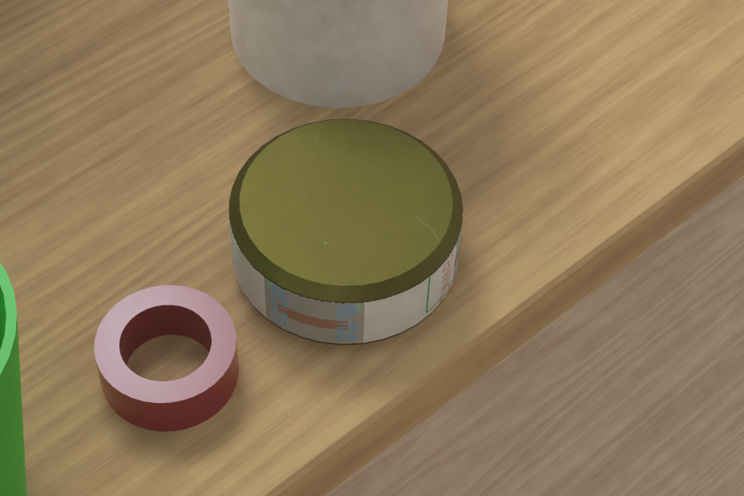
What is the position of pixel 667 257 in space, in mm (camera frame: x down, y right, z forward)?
(9, 286, 1514)

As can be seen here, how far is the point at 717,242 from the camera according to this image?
152.6cm

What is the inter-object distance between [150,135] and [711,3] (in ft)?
0.820

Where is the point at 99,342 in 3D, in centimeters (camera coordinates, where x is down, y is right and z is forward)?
(3.3, -9.5, 54.3)

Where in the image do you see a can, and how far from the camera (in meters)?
[345, 231], 0.555 meters

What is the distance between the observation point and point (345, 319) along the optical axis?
0.550 m

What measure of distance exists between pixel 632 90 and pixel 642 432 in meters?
0.793

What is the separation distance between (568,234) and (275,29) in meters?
0.139

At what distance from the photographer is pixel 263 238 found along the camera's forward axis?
0.552 m

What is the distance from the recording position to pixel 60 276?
583 millimetres

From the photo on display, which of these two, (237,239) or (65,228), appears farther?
(65,228)

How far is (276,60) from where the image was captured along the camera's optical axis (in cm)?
62.6

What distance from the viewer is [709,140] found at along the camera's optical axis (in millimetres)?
632

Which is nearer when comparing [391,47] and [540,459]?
[391,47]

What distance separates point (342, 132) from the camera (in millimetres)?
583

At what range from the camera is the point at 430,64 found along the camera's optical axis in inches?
25.54

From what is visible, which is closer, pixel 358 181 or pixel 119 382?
pixel 119 382

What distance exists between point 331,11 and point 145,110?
0.304ft
